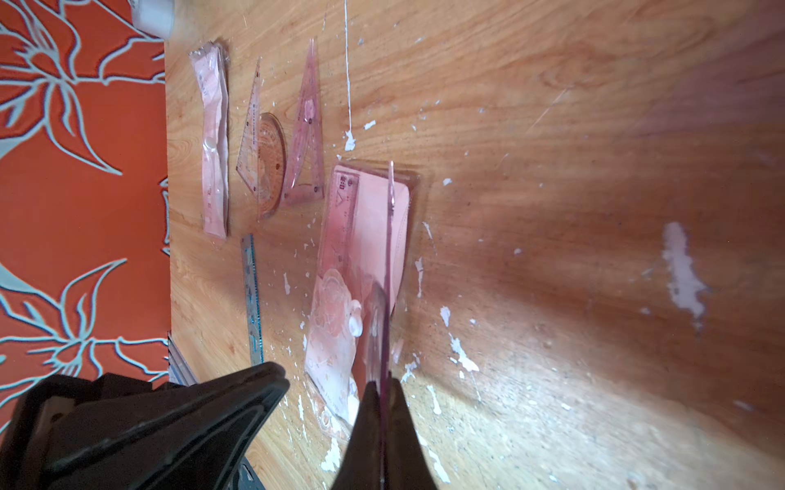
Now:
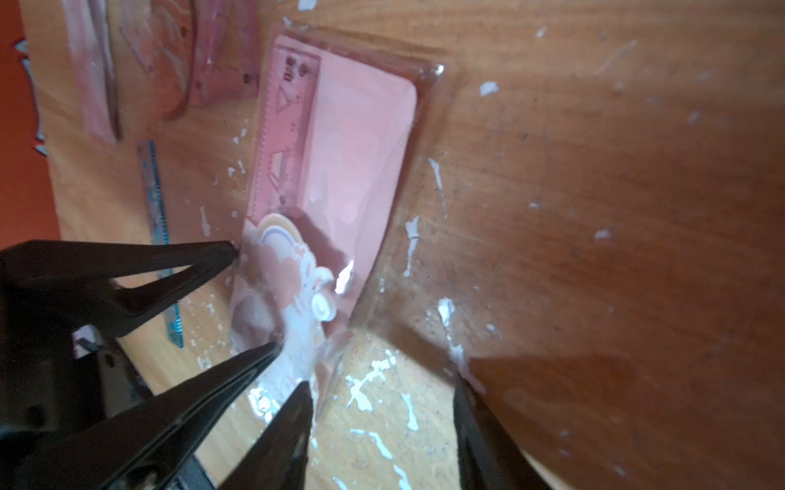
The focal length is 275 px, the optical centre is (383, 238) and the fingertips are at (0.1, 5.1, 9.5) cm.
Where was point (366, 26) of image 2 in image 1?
[381, 156]
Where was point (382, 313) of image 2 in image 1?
[408, 326]
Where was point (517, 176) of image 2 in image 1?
[469, 225]
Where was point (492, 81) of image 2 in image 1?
[448, 178]
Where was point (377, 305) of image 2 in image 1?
[404, 321]
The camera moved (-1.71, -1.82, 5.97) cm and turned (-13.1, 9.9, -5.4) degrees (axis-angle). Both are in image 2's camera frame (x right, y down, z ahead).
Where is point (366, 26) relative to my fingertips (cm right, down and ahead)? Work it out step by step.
Match in image 1: (381, 156)
Lens distortion: small
With the camera's turn undone = (381, 156) rotated by (13.1, -9.9, 5.4) degrees = (342, 77)
Disparity in y = 77 - 26 = 51 px
Pixels from centre = 77 - 238 = -161 px
Depth = (focal length * move down - pixels from centre * move ahead) / disparity = (275 * (-1.82) - (-161) * 5.97) / 51 = (-500.5 - (-961.17)) / 51 = 460.67 / 51 = 9.0 cm
Right of the camera ≈ -0.6 cm
Down from the camera ≈ -6.5 cm
From the fingertips = (right, down, depth) - fingertips = (-0.6, -6.5, 9.0) - (0.1, 5.1, 9.5) = (-0.7, -11.6, -0.5) cm
If I closed now, would that point be between the fingertips? no
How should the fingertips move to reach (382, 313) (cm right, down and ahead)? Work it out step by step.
Match in image 1: (408, 326)
Lens distortion: small
With the camera's turn undone = (408, 326) rotated by (13.1, -9.9, 5.4) degrees = (355, 260)
Disparity in y = 260 - 313 = -53 px
Pixels from centre = 260 - 238 = 22 px
Depth = (focal length * move down - pixels from centre * move ahead) / disparity = (275 * (-1.82) - 22 * 5.97) / (-53) = (-500.5 - 131.34) / (-53) = -631.84 / (-53) = 11.9 cm
Right of the camera ≈ 0.0 cm
Down from the camera ≈ 3.0 cm
From the fingertips = (right, down, depth) - fingertips = (0.0, 3.0, 11.9) - (0.1, 5.1, 9.5) = (-0.1, -2.1, 2.4) cm
If I closed now, would that point be between the fingertips? no
